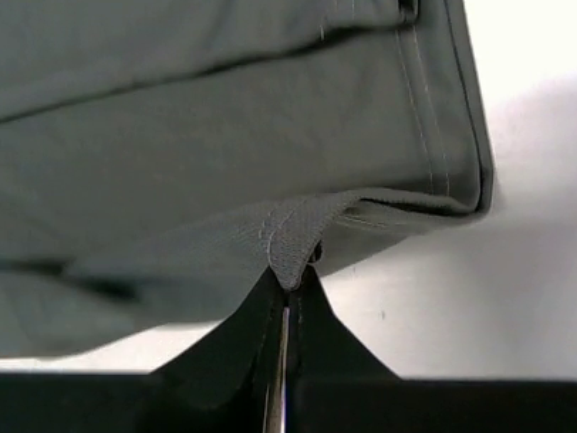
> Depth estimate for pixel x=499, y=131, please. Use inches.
Roughly 8 in from the viewpoint.
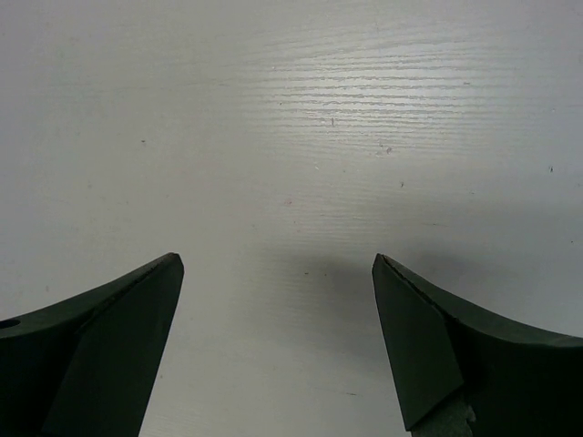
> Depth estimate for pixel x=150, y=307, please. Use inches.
Roughly 5 in from the viewpoint.
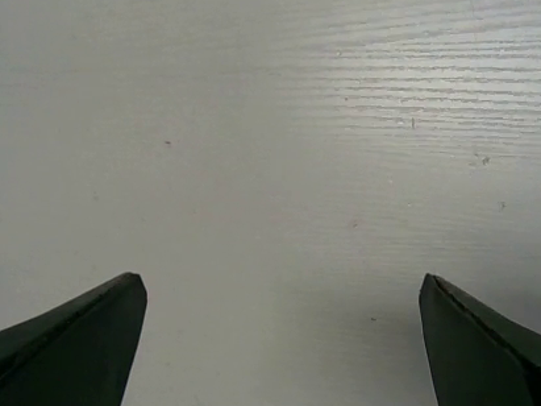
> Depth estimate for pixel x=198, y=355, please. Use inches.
Roughly 13 in from the viewpoint.
